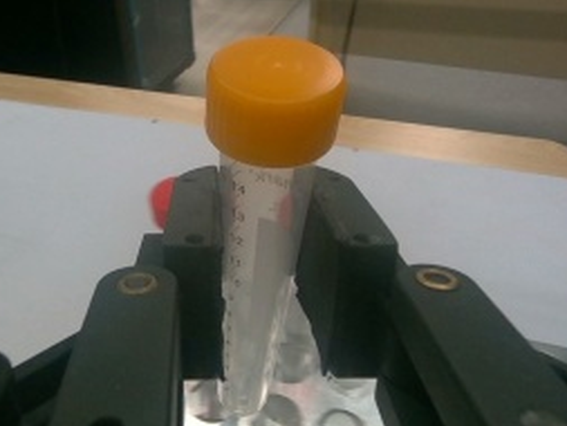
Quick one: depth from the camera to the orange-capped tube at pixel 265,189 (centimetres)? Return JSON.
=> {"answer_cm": 7.9}
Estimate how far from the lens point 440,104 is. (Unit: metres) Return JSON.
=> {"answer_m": 2.047}
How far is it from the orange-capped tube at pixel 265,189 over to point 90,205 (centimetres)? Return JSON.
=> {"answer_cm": 33.6}
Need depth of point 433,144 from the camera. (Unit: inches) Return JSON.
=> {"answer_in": 20.0}
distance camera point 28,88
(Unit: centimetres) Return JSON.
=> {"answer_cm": 58.7}
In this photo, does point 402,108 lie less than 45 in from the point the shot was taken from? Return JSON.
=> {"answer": false}
